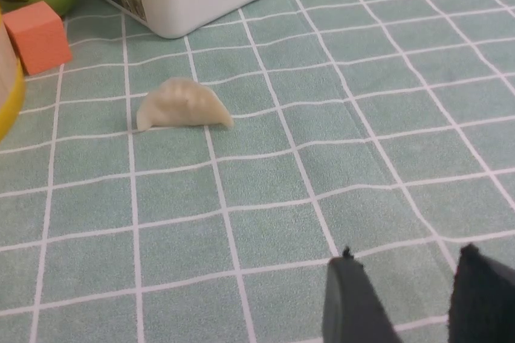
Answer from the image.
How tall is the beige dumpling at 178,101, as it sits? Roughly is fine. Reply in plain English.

I'd say 2 cm.

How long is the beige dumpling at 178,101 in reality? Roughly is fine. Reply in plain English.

My estimate is 5 cm.

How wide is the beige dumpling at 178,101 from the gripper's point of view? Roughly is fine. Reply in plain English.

I'd say 3 cm.

